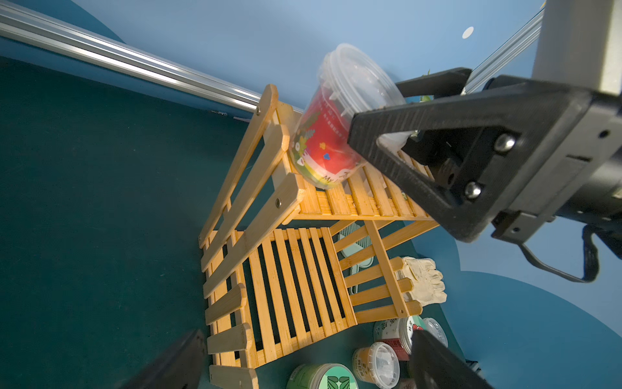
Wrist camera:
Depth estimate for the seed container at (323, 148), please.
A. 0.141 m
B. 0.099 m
A
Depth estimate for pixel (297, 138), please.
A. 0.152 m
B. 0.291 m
A
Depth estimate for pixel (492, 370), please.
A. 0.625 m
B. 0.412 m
A
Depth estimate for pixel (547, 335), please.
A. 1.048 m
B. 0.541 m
B
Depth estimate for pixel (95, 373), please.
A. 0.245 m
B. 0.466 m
A
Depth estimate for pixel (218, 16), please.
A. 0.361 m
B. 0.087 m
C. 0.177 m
A
